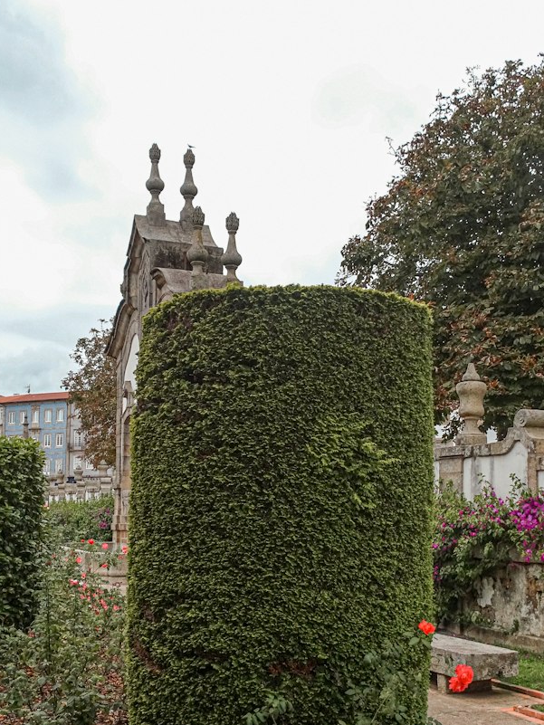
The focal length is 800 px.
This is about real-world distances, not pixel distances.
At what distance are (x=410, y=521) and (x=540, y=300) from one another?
15711 millimetres

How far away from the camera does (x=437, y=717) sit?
6.10 metres

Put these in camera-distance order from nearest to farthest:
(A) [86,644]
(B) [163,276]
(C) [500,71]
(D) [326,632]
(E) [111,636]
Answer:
(D) [326,632], (A) [86,644], (E) [111,636], (B) [163,276], (C) [500,71]

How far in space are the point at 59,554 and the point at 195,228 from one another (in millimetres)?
10240

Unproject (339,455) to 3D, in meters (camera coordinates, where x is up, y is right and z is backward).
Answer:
(-0.44, 0.32, -3.74)

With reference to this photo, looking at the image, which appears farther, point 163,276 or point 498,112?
point 498,112

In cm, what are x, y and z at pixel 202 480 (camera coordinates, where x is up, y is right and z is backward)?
(-55, -33, -374)

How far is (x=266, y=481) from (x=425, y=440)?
3.00ft

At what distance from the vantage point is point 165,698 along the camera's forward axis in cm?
360

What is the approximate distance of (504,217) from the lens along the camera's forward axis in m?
19.4

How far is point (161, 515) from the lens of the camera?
3.82m

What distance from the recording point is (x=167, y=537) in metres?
3.77

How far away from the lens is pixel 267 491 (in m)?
3.66

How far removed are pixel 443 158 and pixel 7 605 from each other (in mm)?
16204

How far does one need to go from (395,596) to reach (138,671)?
1.29 meters

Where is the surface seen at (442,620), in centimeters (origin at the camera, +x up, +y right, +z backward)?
(-347, 229, -1048)

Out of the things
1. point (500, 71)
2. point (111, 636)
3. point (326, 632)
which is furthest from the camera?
point (500, 71)

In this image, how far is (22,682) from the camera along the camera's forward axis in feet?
13.6

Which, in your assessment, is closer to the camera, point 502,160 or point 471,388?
point 471,388

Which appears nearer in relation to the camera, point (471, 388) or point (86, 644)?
point (86, 644)

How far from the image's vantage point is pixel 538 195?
62.4 feet

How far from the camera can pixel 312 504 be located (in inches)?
144

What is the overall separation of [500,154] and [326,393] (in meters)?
16.7
